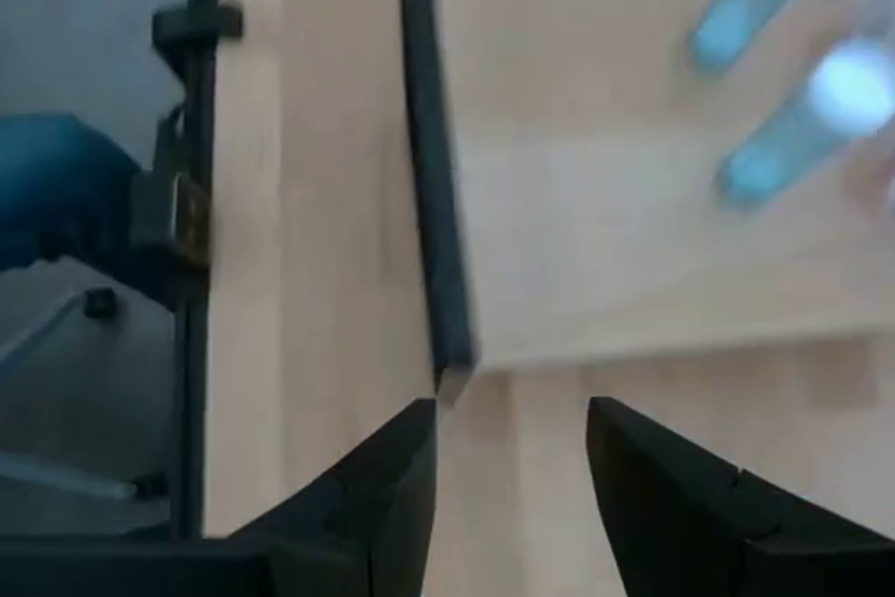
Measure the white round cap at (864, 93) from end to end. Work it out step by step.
True span ~ 2.7 cm
Endpoints: (826, 55), (890, 119)
Span in the image = sqrt((890 - 826)**2 + (119 - 55)**2) = 91 px
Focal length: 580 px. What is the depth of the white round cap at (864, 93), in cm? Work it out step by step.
Distance from the camera = focal length * true span / span in the image = 580 * 2.7 / 91 = 17.2 cm
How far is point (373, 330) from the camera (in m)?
0.354
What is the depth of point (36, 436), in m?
1.048
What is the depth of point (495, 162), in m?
0.225
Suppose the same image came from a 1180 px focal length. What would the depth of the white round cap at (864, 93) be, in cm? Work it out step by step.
Distance from the camera = focal length * true span / span in the image = 1180 * 2.7 / 91 = 35.0 cm
